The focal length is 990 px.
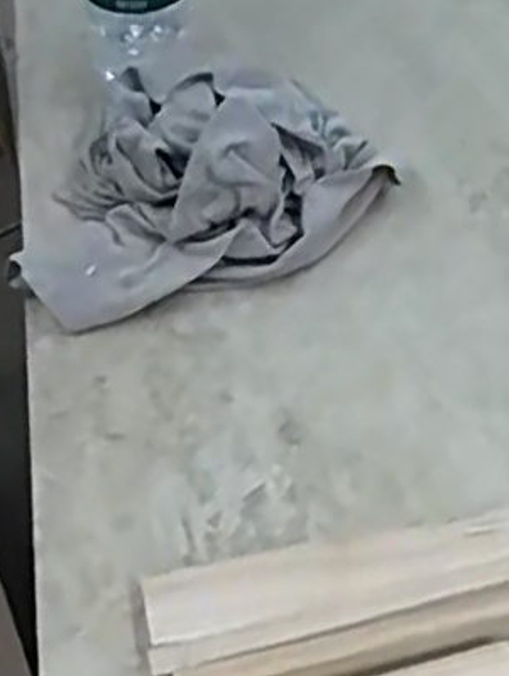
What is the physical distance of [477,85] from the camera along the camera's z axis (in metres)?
0.572

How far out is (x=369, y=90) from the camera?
0.562 metres

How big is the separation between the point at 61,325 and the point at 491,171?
0.800 ft

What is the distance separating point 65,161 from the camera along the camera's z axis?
53.0 centimetres

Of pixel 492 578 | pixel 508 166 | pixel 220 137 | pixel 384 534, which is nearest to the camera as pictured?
pixel 492 578

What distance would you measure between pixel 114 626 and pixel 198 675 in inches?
2.00

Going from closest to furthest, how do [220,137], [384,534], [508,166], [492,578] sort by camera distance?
[492,578] → [384,534] → [220,137] → [508,166]

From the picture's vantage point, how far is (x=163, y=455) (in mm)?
441

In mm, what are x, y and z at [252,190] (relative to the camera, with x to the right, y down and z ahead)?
(-1, -71, 467)

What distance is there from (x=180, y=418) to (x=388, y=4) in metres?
0.324

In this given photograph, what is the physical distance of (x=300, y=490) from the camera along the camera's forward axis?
1.402 ft

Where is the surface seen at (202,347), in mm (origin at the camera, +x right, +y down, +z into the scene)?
(-25, 4, 471)

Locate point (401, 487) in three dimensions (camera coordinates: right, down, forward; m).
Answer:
(0.062, 0.062, 0.430)

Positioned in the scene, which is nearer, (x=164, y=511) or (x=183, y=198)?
(x=164, y=511)

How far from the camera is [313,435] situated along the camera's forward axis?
0.441 meters

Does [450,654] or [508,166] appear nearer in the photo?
[450,654]

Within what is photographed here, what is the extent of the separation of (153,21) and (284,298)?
20.0 cm

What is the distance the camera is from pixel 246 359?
0.464 meters

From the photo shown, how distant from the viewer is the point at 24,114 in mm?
574

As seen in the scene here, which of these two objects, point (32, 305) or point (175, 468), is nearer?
point (175, 468)

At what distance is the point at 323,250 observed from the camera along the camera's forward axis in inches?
19.32

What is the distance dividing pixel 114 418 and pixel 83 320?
0.175 ft

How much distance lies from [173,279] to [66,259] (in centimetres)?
5.3
